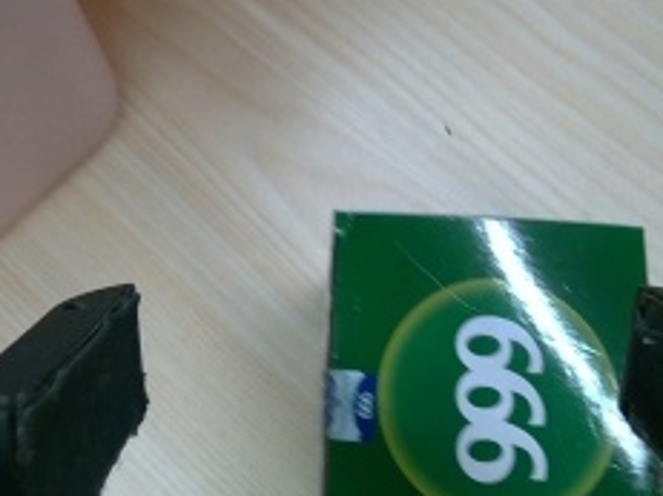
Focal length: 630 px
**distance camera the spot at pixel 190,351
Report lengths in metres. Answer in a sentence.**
The distance between the camera and the spot at pixel 190,351 comes out to 0.213 m.

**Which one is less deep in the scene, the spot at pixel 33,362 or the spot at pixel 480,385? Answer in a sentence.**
Of the spot at pixel 33,362 and the spot at pixel 480,385, nearest the camera position is the spot at pixel 33,362.

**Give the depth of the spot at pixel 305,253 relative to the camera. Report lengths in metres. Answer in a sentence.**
From the lens, the spot at pixel 305,253 is about 0.224 m away.

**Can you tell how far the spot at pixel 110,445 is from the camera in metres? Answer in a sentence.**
In camera coordinates, the spot at pixel 110,445 has a depth of 0.085 m.

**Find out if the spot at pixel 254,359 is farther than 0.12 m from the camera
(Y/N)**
Y

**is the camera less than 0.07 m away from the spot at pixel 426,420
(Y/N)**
N

